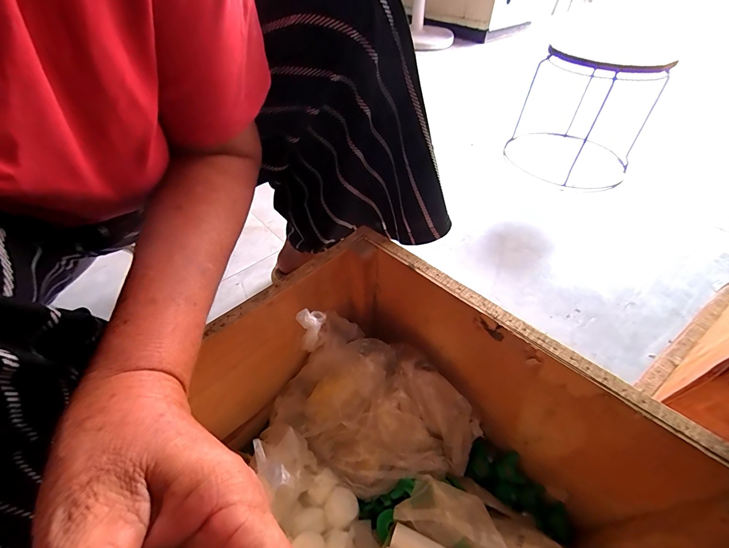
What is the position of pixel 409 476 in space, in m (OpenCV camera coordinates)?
(0.047, 0.213, 0.349)

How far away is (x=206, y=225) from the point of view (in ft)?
0.72

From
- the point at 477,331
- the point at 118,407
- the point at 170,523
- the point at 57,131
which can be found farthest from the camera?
the point at 477,331

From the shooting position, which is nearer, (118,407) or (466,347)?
(118,407)

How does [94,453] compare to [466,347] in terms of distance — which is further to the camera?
[466,347]

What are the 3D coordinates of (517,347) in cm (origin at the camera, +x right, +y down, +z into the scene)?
(13.7, 6.6, 29.7)

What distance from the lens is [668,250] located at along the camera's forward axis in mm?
971

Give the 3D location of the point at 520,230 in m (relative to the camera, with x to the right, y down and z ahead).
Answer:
(0.386, -0.108, 0.822)

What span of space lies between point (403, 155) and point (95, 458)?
34.5cm

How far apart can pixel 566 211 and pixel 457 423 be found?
947mm

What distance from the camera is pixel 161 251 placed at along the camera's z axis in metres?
0.19

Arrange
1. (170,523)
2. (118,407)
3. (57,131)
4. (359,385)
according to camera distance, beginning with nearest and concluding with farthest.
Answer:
(170,523) < (118,407) < (57,131) < (359,385)

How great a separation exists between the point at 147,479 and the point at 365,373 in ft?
0.87

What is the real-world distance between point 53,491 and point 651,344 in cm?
75.7

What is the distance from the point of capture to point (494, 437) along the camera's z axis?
0.41 m

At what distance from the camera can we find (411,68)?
0.31 m

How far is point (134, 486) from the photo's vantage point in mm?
108

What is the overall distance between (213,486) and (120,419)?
4.5 cm

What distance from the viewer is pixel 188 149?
0.23 metres

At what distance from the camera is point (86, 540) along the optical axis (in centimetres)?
9.2

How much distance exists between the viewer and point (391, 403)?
352mm

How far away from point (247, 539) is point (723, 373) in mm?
374

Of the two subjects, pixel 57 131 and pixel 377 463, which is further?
pixel 377 463
